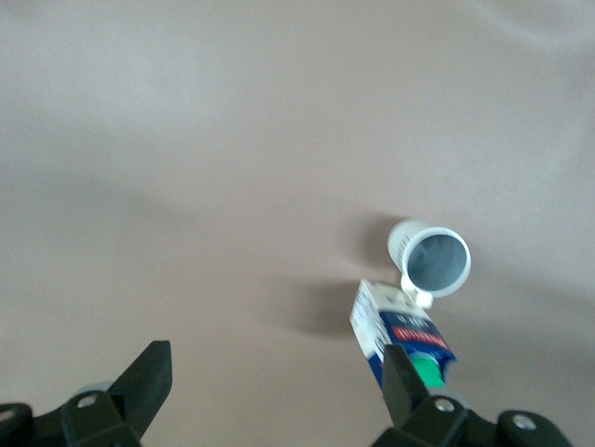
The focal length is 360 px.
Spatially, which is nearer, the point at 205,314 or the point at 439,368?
the point at 439,368

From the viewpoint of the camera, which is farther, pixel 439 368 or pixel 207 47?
pixel 207 47

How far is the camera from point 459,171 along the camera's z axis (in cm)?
50.8

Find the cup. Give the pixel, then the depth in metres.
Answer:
(429, 260), 0.519 metres

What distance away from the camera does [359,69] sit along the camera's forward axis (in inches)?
19.05

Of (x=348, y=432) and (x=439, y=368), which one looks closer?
(x=439, y=368)

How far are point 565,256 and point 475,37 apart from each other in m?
0.34

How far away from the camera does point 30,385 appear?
0.58 meters

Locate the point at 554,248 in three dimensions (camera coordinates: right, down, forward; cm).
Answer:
(37.5, 3.0, 52.7)

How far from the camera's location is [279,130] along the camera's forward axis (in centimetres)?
50.1

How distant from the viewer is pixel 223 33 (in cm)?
47.8

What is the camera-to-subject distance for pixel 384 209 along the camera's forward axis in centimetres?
51.9

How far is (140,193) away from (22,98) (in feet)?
0.67

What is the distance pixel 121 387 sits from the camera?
11.5cm

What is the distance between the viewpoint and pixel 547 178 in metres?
0.51

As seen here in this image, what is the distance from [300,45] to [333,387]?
510 millimetres

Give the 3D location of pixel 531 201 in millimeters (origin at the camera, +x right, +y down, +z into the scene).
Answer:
(332, -37, 514)

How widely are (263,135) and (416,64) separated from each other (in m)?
0.23
